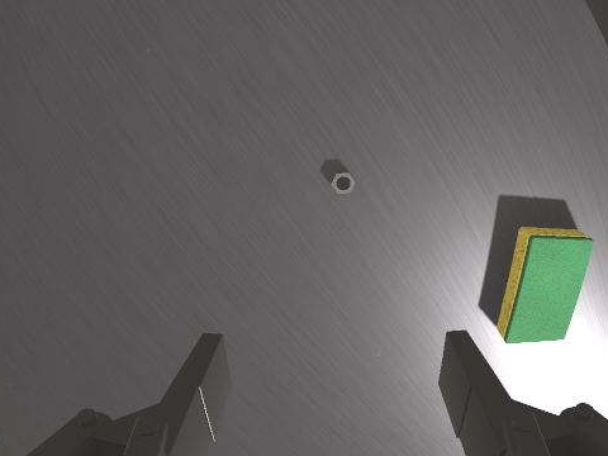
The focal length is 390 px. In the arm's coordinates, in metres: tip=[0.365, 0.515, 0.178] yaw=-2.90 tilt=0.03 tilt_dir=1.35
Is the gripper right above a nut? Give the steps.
Nut: pixel (343, 189)
Where the gripper would land: (336, 188)
Gap right in the picture ≈ 0.005 m
Gap up in the picture ≈ 0.001 m
Picture right, in the arm's axes = (cos(yaw), sin(yaw)) = (cos(-2.90), sin(-2.90)) = (-0.971, -0.239)
Picture up, in the arm's axes = (-sin(yaw), cos(yaw)) = (0.239, -0.971)
Move = gap right × picture right + gap up × picture up = 0.005 × (-0.971, -0.239) + 0.001 × (0.239, -0.971) = (-0.005, -0.002) m
Goal = tip + move = (0.365, 0.515) + (-0.005, -0.002) = (0.360, 0.513) m
Length of the move = √((-0.005)² + (-0.002)²) = 0.005 m
Lined up (within 0.02 m)? 0.005 < 0.02, so yes
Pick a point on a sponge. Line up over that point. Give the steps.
Sponge: pixel (544, 284)
Where the gripper would land: (336, 188)
Gap right in the picture ≈ 0.179 m
Gap up in the picture ≈ -0.077 m
Picture right, in the arm's axes = (cos(yaw), sin(yaw)) = (cos(-2.90), sin(-2.90)) = (-0.971, -0.239)
Picture up, in the arm's axes = (-sin(yaw), cos(yaw)) = (0.239, -0.971)
Move = gap right × picture right + gap up × picture up = 0.179 × (-0.971, -0.239) + (-0.077) × (0.239, -0.971) = (-0.192, 0.032) m
Goal = tip + move = (0.365, 0.515) + (-0.192, 0.032) = (0.173, 0.547) m
Length of the move = √((-0.192)² + 0.032²) = 0.195 m
Lined up before moving (within 0.02 m)? 0.195 ≥ 0.02, so no
